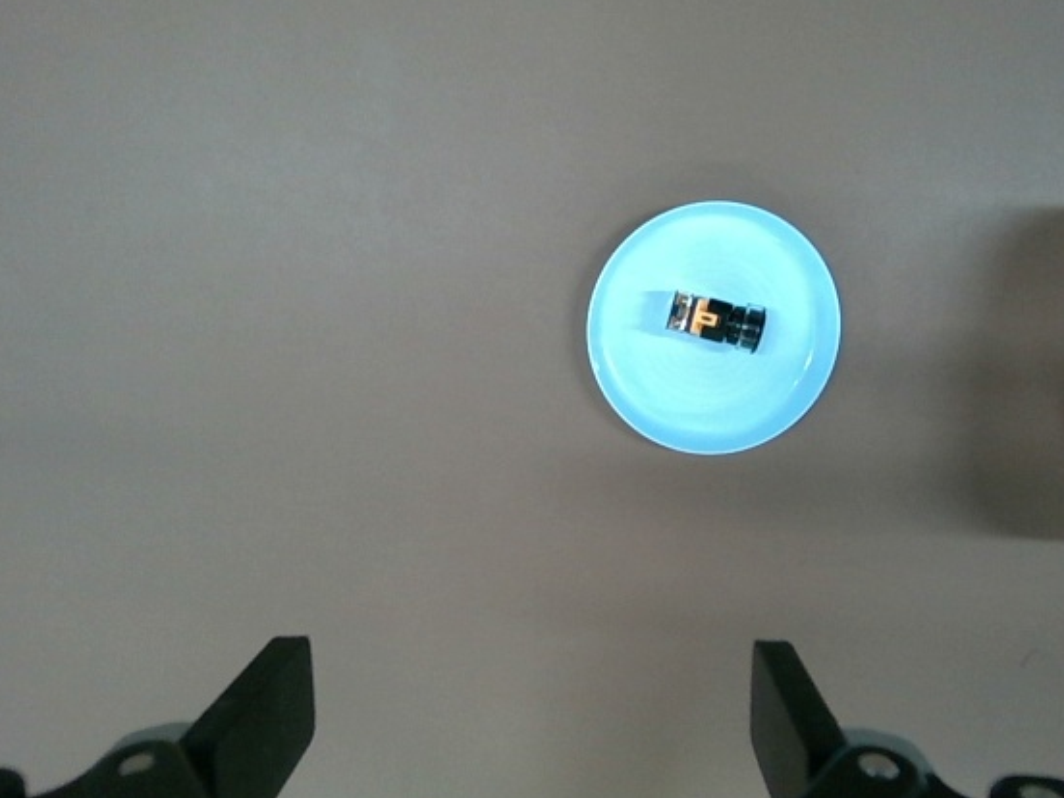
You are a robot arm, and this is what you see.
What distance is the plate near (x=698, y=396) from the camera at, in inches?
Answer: 22.4
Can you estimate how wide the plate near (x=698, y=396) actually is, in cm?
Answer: 18.6
